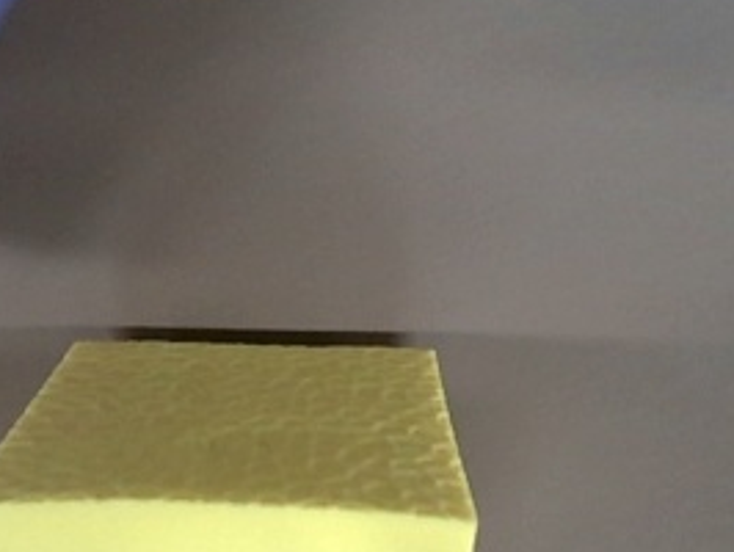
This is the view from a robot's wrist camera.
Input: Find the distance between point (384, 180) and the camera. (in inches) Number only.
Output: 7.0
Input: i need the depth for point (387, 498)
(in inches) Number only.
Output: 4.7
Input: How far do you reckon point (387, 498) is from point (627, 17) in inches? Number only.
Output: 3.5
Input: Please tell me the depth of point (627, 17) as seen from the camera. (in inches) Number only.
Output: 6.6
Input: Estimate the distance from the camera to point (177, 238). (in inches) Number only.
Output: 7.0
Input: Which one is deeper in the image, point (395, 302) or point (451, 509)?
Output: point (395, 302)
Input: Find the distance between point (636, 40) and the camera. (in inches) Number only.
Output: 6.7
